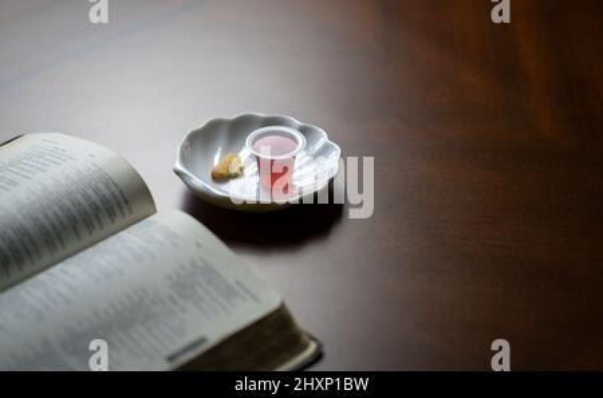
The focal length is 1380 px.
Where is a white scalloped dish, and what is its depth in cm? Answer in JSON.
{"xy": [248, 182], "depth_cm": 78.2}
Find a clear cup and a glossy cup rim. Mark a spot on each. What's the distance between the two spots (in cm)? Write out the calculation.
Clear cup: pixel (275, 156), depth ≈ 77.7 cm
Glossy cup rim: pixel (276, 131), depth ≈ 79.4 cm
Difference across the image ≈ 1.4 cm
Depth difference = 79.4 - 77.7 = 1.7 cm
Straight-line distance = √(difference across the image² + depth difference²) = √(1.4² + 1.7²) = 2.2 cm
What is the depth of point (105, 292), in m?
0.686
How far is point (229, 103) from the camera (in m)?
0.846
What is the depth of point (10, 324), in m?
0.674
